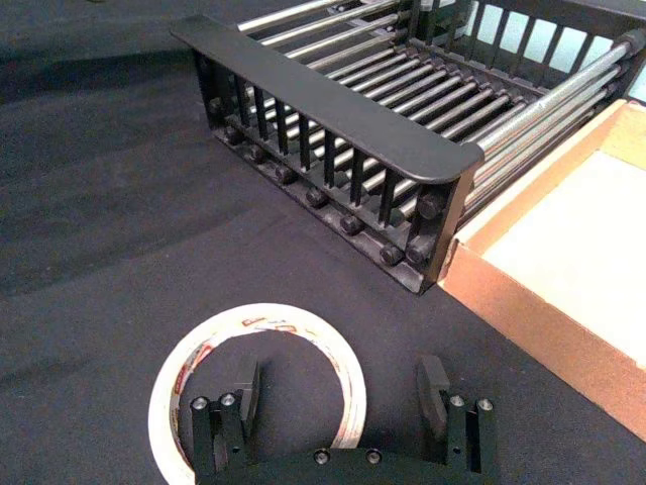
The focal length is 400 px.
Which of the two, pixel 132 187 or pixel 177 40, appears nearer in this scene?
pixel 132 187

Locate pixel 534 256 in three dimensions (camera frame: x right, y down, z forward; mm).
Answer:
(123, 5, 233)

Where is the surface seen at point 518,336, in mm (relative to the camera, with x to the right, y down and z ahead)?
(94, 43, 193)

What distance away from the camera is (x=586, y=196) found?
267 mm

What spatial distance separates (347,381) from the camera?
177 mm

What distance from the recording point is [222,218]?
259 millimetres

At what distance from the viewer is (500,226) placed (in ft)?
0.741

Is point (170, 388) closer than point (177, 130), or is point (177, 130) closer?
point (170, 388)

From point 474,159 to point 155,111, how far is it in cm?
29.7

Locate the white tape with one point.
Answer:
(267,316)

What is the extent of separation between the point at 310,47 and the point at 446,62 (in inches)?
5.41

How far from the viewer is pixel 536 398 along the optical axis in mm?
179

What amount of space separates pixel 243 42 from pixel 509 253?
0.200 m

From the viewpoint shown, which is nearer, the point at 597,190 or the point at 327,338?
the point at 327,338

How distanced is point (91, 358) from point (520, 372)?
20.8 centimetres

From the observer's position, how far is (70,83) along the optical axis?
38.7cm

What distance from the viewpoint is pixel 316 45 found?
331mm

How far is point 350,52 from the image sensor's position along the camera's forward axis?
0.359 metres
